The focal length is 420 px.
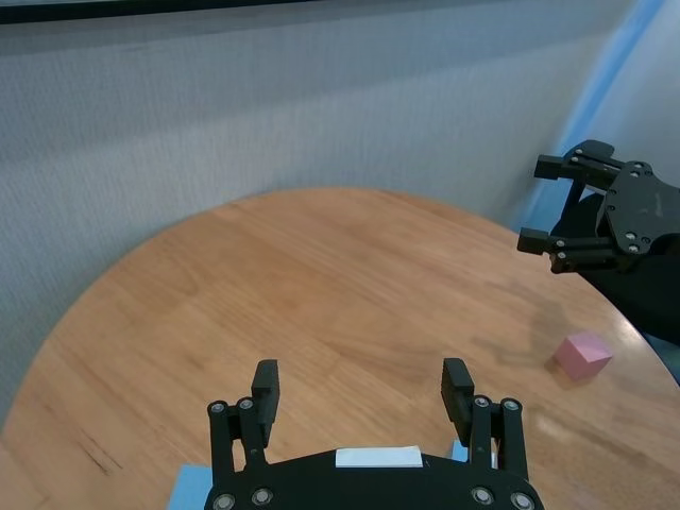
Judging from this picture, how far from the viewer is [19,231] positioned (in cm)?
41.2

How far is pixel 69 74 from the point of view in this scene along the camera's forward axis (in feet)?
1.204

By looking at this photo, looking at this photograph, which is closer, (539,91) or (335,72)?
(335,72)

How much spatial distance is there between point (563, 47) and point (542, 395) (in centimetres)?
89.0

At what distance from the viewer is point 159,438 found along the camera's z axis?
32.2 centimetres

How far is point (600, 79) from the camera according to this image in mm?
1164

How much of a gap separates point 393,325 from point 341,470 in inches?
12.77

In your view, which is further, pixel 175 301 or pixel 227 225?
pixel 227 225

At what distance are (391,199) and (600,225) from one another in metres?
0.327

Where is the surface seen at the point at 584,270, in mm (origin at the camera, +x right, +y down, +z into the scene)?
(169, 7, 279)

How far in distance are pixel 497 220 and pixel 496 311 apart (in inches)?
36.05

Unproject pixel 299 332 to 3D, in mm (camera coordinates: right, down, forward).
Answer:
(-35, 71, 409)

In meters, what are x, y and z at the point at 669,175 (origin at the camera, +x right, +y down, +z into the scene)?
(0.913, -0.228, 1.126)

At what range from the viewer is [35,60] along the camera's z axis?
0.346 metres

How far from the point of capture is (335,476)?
10.2 cm

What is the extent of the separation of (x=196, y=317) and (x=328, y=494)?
34.5cm

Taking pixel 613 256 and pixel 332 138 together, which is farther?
pixel 332 138

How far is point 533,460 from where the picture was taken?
0.328 m

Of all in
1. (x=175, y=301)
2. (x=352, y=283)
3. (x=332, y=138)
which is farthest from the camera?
(x=332, y=138)

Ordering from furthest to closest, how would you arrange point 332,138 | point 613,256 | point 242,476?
1. point 332,138
2. point 613,256
3. point 242,476

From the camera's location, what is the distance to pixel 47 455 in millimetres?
306

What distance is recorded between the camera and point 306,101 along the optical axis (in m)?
0.555

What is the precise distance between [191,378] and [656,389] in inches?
16.74
